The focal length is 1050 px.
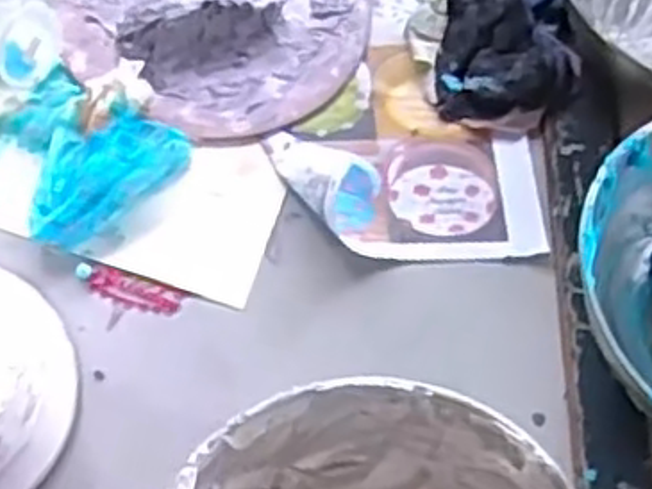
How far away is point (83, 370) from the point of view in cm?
67.6

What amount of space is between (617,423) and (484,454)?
143 millimetres

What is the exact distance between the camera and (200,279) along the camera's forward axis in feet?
2.351

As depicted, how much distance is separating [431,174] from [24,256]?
0.968 feet

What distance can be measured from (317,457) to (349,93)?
286 millimetres

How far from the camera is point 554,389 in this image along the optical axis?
70.8 cm

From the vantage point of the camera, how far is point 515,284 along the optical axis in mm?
733

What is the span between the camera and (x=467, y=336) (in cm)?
71.0

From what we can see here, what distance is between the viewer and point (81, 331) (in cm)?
68.6

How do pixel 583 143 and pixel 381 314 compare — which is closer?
pixel 381 314

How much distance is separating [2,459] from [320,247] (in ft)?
0.834

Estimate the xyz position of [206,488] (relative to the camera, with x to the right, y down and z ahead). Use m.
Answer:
(-0.070, 0.141, 0.608)

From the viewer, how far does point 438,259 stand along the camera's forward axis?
28.87 inches

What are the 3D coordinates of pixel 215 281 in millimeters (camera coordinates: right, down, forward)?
(-76, 25, 717)

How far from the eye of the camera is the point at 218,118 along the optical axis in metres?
0.761

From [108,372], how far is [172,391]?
44 millimetres

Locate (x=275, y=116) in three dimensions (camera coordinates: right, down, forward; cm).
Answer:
(-3.7, -9.4, 76.9)

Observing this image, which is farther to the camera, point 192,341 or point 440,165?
point 440,165

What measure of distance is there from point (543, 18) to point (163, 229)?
33.0cm

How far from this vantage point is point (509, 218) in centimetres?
76.0
